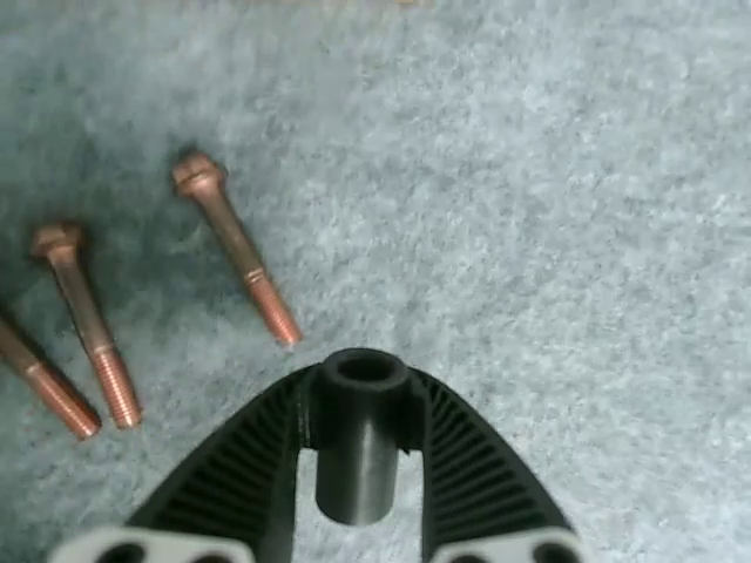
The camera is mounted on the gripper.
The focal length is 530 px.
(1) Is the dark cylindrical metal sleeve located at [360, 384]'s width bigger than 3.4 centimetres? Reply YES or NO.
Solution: NO
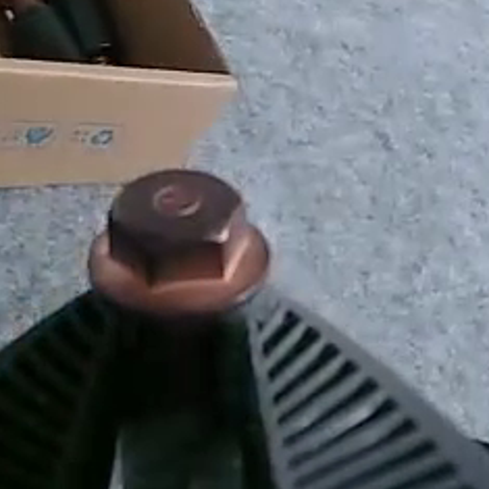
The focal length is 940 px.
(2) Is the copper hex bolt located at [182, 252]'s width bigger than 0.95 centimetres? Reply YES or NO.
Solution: YES
